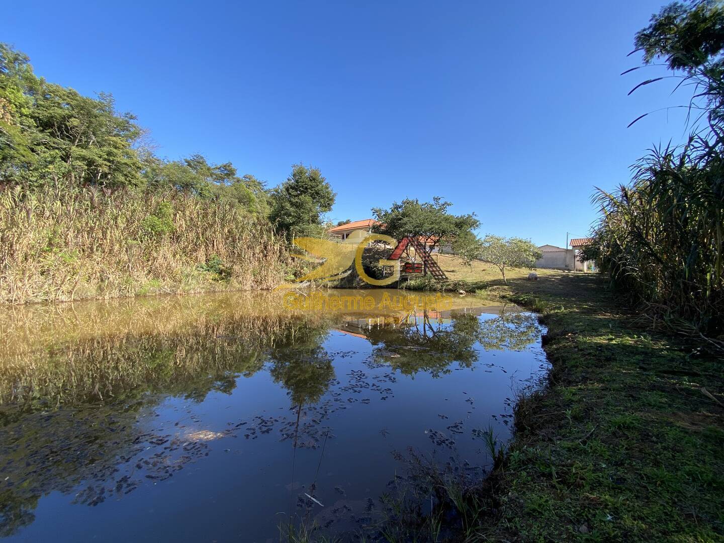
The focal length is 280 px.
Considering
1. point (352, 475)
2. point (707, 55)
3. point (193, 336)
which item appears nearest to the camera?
point (352, 475)

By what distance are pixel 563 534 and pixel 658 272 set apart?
17.7 ft

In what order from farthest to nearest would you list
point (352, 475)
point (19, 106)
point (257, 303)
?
point (19, 106)
point (257, 303)
point (352, 475)

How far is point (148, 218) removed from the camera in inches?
432

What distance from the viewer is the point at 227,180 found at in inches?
1246

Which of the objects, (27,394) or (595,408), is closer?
(595,408)

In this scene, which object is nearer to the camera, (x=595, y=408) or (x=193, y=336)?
(x=595, y=408)

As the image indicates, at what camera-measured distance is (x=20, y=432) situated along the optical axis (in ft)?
8.20

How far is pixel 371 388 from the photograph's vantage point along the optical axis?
12.1 ft

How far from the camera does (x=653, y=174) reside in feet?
12.3

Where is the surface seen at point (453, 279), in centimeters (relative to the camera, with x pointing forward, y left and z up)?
(1481, -479, -43)

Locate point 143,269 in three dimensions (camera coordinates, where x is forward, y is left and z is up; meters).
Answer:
(10.41, 8.03, 0.06)

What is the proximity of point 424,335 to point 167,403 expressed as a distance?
4671mm

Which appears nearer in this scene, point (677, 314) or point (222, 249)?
point (677, 314)

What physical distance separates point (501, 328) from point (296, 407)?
5.34m

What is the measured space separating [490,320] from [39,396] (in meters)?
8.24

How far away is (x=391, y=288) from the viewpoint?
49.7ft

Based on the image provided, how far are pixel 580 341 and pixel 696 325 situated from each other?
4.25ft

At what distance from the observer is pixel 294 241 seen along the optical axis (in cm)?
1508

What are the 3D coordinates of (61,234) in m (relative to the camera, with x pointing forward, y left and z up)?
(8.55, 9.06, 1.13)

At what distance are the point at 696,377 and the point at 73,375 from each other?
7.16 meters

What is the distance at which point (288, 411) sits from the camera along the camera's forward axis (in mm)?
3059

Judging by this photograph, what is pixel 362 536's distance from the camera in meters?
1.64
